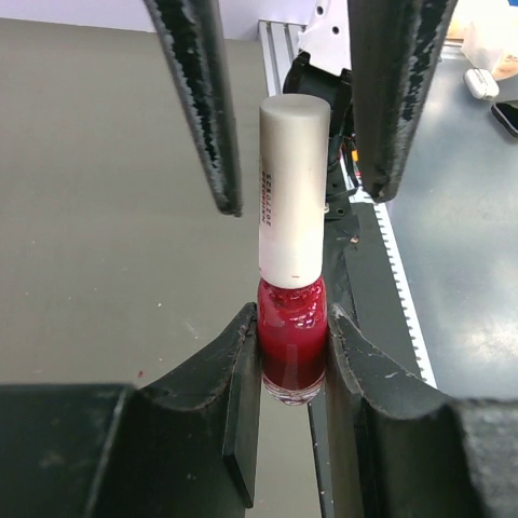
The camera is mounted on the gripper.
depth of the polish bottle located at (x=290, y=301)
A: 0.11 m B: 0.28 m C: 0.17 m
A
